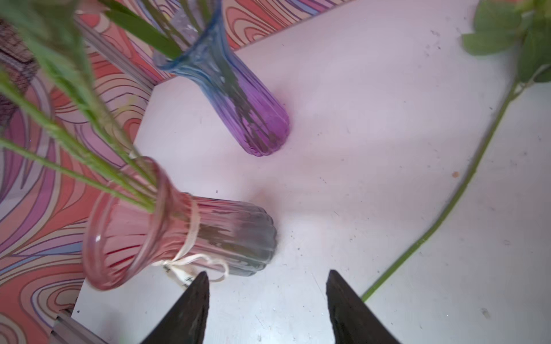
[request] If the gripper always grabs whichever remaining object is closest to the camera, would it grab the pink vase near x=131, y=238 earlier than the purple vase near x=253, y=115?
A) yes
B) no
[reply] A
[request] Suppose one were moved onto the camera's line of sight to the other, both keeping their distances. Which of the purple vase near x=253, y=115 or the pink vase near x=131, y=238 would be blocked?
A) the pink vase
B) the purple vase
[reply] B
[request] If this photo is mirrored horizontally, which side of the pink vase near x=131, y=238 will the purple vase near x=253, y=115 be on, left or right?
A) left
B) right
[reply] A
